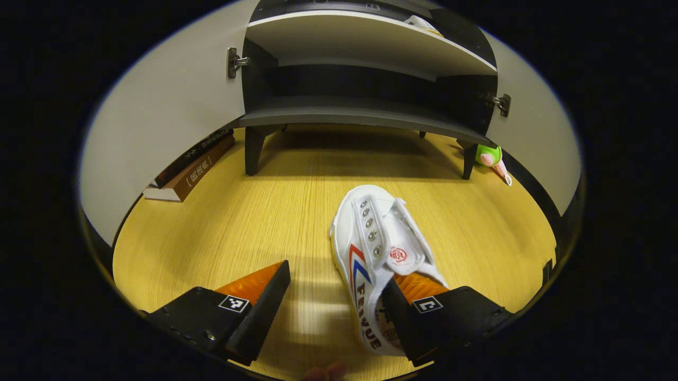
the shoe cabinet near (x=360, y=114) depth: 23 cm
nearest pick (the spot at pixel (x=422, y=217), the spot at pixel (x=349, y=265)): the spot at pixel (x=349, y=265)
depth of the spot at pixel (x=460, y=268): 16 cm
